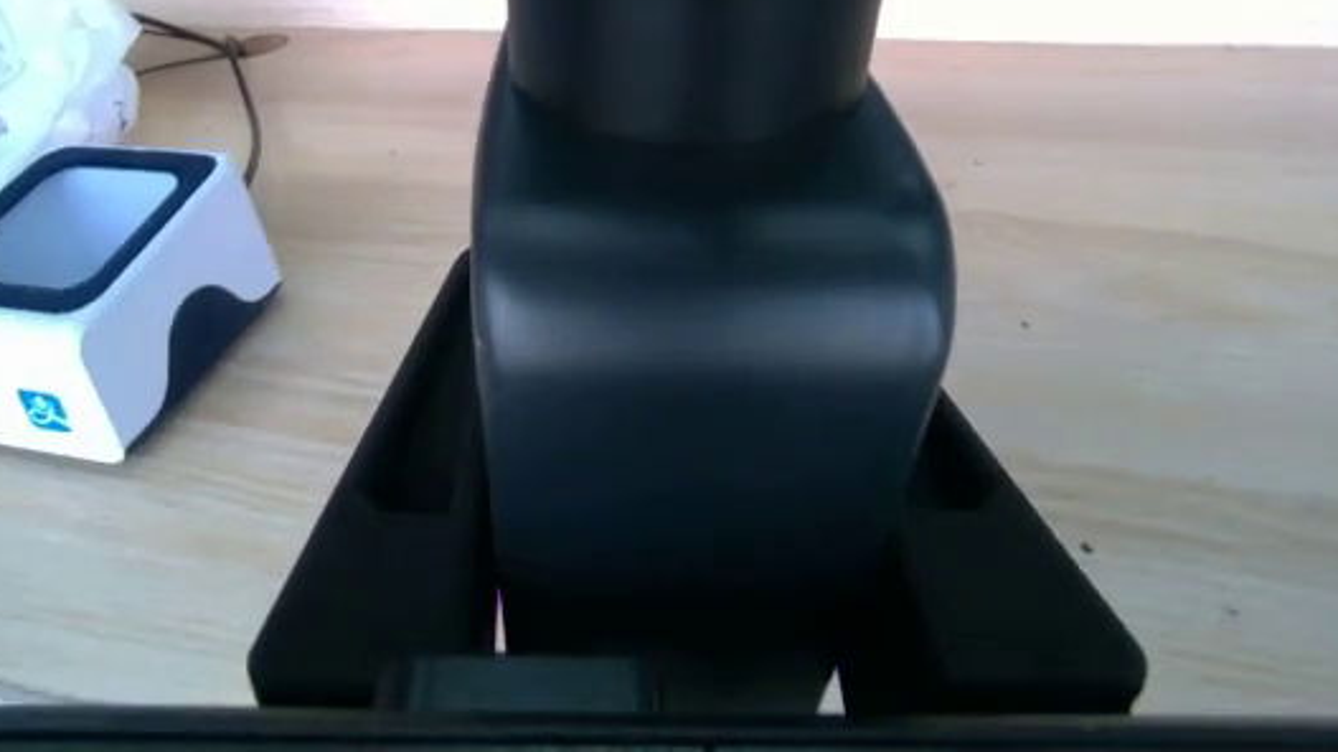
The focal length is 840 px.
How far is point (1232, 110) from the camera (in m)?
0.43
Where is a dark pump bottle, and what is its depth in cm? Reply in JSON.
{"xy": [712, 240], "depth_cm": 6.2}
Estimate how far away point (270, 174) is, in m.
0.47
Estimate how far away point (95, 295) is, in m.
0.28
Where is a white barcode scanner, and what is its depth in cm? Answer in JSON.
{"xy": [52, 329], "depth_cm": 26.6}
